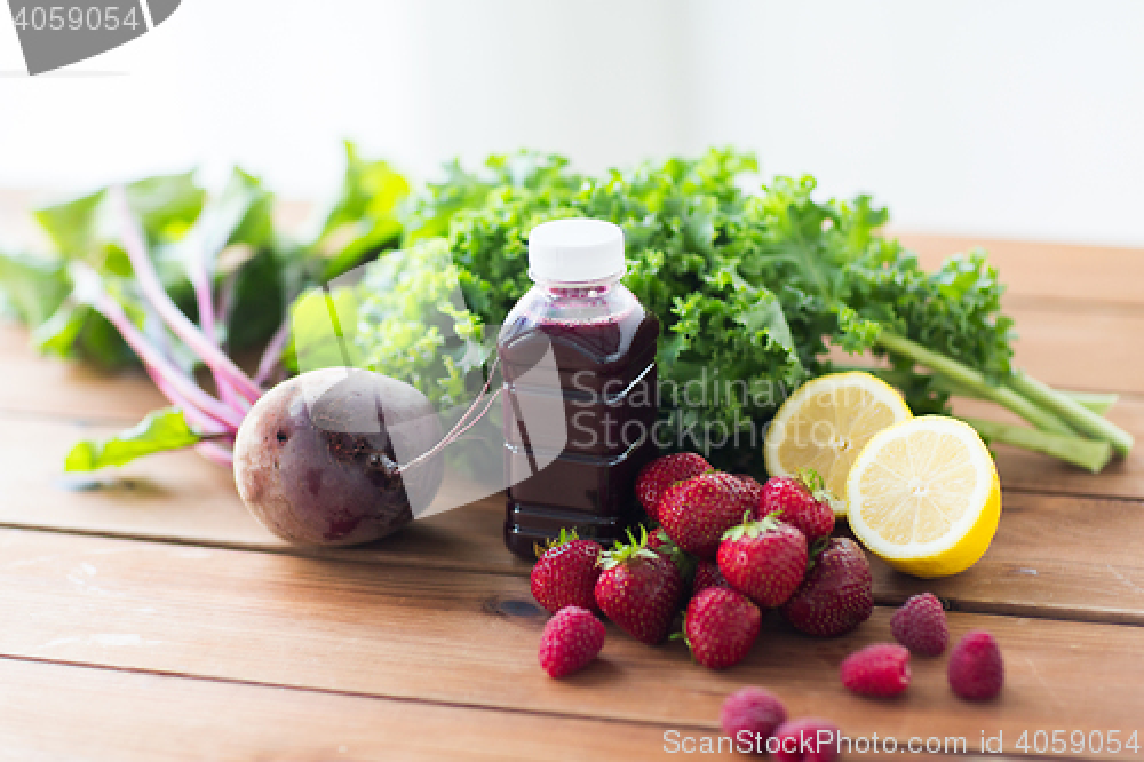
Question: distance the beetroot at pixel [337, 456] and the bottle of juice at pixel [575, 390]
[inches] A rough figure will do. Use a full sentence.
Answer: distance from the beetroot at pixel [337, 456] to the bottle of juice at pixel [575, 390] is roughly 4 in

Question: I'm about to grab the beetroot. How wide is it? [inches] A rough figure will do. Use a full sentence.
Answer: The real-world width of the beetroot is close to 3 in.

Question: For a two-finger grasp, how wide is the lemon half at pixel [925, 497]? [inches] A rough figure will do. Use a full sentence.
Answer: In reality, the lemon half at pixel [925, 497] is 2 in wide.

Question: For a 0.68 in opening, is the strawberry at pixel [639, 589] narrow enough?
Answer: No

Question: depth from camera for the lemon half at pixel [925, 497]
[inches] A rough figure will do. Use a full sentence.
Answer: In camera coordinates, the lemon half at pixel [925, 497] has a depth of 24 in.

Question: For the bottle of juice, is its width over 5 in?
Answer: No

